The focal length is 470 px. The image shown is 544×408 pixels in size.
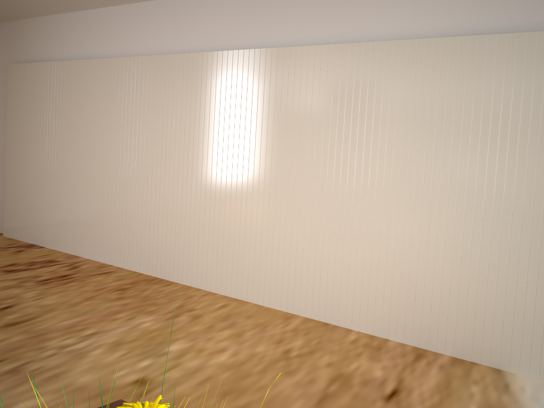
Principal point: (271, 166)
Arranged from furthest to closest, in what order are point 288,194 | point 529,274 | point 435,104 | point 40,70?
point 40,70 → point 288,194 → point 435,104 → point 529,274

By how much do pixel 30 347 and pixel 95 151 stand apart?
2217mm

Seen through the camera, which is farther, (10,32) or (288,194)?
(10,32)

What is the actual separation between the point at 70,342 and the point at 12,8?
3638 mm

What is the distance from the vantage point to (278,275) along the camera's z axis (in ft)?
11.5

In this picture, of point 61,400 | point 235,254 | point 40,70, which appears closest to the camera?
point 61,400

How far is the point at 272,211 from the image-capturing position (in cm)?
352

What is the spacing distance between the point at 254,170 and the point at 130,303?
134 cm

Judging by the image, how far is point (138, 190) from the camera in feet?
13.9

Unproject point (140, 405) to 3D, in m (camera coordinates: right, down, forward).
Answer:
(-0.13, 0.24, 0.48)

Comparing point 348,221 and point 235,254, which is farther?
point 235,254

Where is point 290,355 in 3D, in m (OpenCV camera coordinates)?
(0.11, 1.11, 2.77)

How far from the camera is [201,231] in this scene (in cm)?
388

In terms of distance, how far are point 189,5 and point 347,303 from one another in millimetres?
2722

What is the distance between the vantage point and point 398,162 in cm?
303

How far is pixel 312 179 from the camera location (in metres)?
3.35

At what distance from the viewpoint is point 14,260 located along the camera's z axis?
14.5 ft

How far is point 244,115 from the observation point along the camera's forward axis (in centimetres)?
364

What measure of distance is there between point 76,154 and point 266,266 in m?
2.38

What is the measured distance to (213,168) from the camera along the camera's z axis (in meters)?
3.80

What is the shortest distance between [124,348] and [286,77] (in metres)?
2.09

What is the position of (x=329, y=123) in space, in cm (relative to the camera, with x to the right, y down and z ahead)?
(40, -30, 327)

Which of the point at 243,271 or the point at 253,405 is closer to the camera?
the point at 253,405
